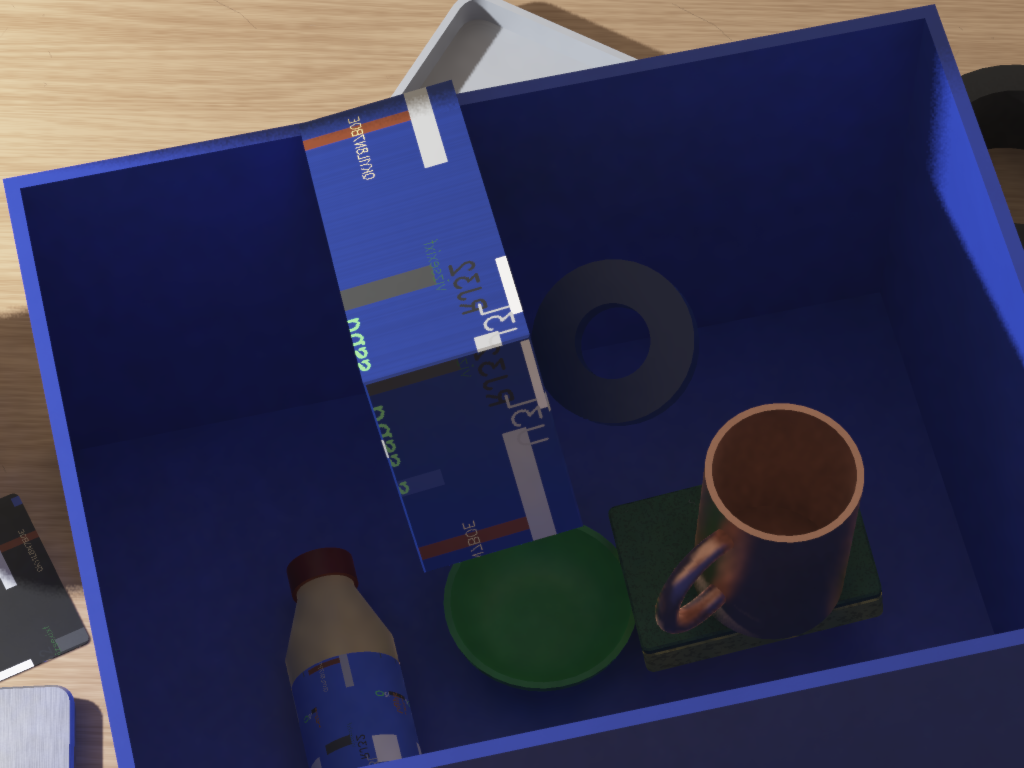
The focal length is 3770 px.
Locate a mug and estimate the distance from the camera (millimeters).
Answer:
(774, 494), 1629 millimeters

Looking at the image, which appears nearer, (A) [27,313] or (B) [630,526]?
(B) [630,526]

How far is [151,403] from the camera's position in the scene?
171.8cm

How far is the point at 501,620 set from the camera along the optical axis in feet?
5.539

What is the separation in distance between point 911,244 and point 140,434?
1.194 feet

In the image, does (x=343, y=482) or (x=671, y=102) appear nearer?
(x=671, y=102)

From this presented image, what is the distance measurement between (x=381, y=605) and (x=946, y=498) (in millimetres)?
264

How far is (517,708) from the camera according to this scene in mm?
1670

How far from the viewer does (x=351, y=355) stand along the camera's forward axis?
5.650ft

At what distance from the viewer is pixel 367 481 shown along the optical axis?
1.729m

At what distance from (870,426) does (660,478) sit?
10.2cm

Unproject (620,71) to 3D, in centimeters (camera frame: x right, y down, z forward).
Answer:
(4.6, -13.1, 158.2)

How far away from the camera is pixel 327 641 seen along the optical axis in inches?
64.31

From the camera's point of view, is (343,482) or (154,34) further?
(154,34)

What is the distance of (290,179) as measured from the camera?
1591 millimetres

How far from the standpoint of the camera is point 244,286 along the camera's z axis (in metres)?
1.653

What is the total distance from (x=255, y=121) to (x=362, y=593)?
0.876 feet

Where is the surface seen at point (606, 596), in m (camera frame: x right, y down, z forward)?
(0.042, 0.095, 1.688)
